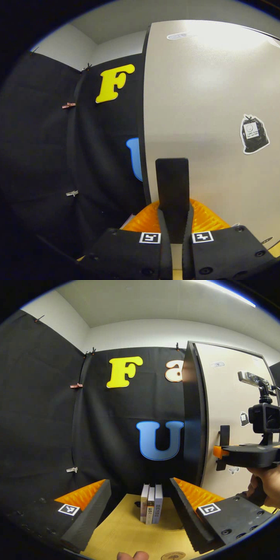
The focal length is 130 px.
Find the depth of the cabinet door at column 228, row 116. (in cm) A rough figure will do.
12 cm.

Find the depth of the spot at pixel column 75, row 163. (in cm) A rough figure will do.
75 cm.

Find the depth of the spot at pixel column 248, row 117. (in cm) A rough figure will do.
11 cm.

